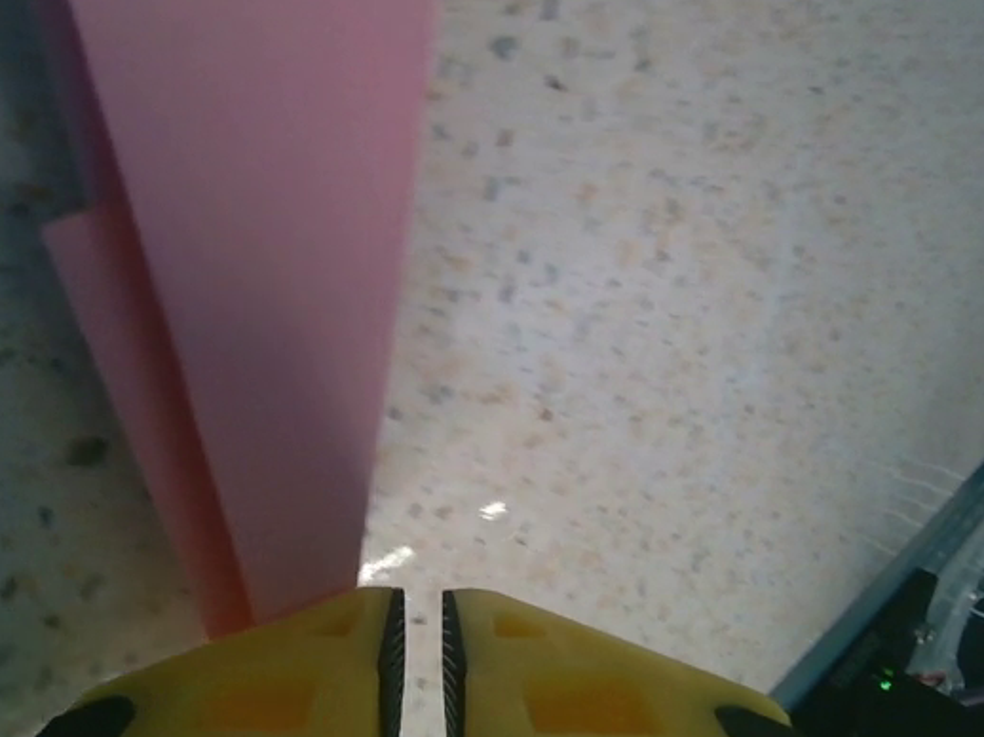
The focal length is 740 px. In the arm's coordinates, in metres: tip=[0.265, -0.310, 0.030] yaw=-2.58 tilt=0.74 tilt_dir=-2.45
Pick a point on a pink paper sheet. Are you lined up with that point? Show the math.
Pink paper sheet: pixel (255, 27)
Spot straight below the gripper: (347, 560)
Error right in the picture ~ -0.008 m
Error up in the picture ~ 0.069 m
Picture right, in the arm's axes = (cos(yaw), sin(yaw)) = (cos(-2.58), sin(-2.58)) = (-0.846, -0.533)
Picture up, in the arm's axes = (-sin(yaw), cos(yaw)) = (0.533, -0.846)
Move = error right * picture right + error up * picture up = -0.008 * (-0.846, -0.533) + 0.069 * (0.533, -0.846) = (0.044, -0.054) m
New position = tip + move = (0.265, -0.310) + (0.044, -0.054) = (0.309, -0.364) m
Distance to move = sqrt(0.044**2 + (-0.054)**2) = 0.070 m
Lined up (within 0.02 m)? 0.070 >= 0.02, so no
